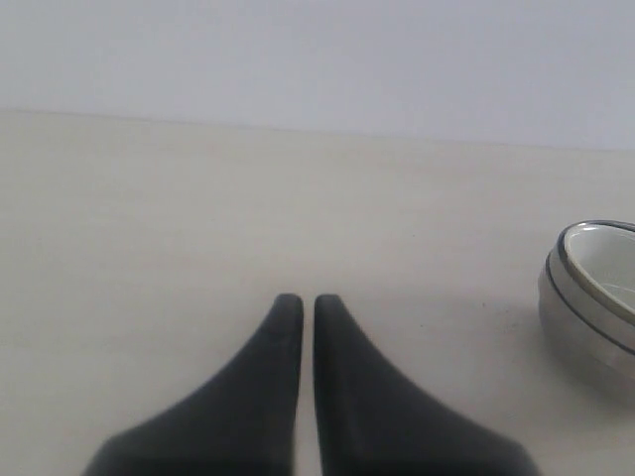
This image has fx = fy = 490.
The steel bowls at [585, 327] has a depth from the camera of 30.5 centimeters.
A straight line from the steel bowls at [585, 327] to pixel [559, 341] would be 3.8 centimeters long.
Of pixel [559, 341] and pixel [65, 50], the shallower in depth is pixel [559, 341].
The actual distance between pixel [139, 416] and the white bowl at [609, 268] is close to 34.1 centimeters.
